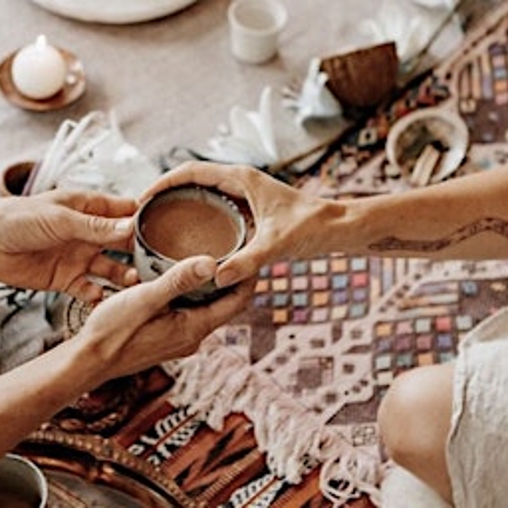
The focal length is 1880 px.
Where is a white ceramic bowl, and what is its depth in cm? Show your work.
Location: (423, 137)
Edges: (385, 153), (469, 131)
Apparent span = sqrt((469 - 385)^2 + (153 - 131)^2) = 87 px
True span ≈ 8.0 cm
Distance from the camera = focal length * true span / apparent span = 1880 * 8.0 / 87 = 172.9 cm
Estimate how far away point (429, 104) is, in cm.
178.6
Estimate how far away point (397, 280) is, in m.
1.648
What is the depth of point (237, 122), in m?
1.744
